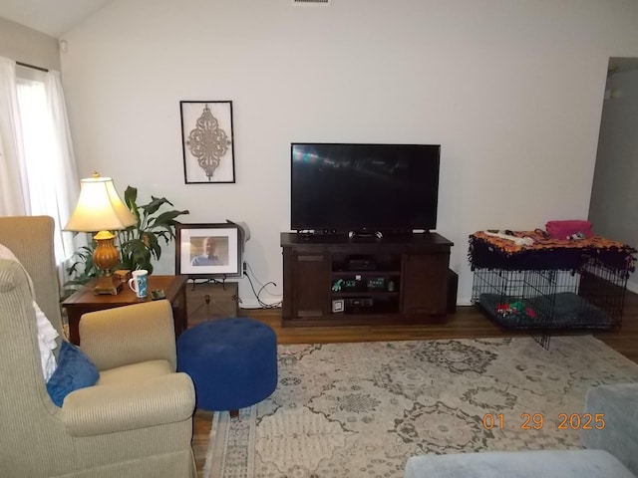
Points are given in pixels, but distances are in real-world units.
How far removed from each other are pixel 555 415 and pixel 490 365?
59cm

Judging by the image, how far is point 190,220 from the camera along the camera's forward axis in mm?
3973

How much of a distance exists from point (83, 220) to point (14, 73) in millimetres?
1165

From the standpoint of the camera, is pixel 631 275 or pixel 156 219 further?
pixel 631 275

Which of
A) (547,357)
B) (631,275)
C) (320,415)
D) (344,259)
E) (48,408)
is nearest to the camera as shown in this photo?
(48,408)

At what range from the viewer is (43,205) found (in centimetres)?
329

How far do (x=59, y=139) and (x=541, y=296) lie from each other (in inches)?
163

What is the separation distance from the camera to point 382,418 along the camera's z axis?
2543 mm

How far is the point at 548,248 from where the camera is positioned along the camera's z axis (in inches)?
145

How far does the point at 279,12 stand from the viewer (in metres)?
3.66

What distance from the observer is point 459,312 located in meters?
4.14

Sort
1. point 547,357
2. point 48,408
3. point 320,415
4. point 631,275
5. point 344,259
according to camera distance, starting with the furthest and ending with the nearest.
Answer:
point 631,275 > point 344,259 > point 547,357 > point 320,415 > point 48,408

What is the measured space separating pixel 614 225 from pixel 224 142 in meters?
4.35

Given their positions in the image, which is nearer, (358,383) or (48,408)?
(48,408)

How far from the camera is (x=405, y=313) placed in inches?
150

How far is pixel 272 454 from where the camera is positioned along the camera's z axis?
2.26m

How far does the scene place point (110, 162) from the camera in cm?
382

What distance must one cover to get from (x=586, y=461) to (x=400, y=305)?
2.28 m

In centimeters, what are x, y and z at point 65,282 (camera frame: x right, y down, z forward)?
(-197, 34, 358)

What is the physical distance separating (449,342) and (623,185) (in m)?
3.06

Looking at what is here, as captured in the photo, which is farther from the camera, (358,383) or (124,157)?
(124,157)

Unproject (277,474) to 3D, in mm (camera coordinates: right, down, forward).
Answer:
(-191, 1088, 2129)

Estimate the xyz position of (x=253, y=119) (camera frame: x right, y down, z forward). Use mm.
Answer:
(-542, -988, 3828)
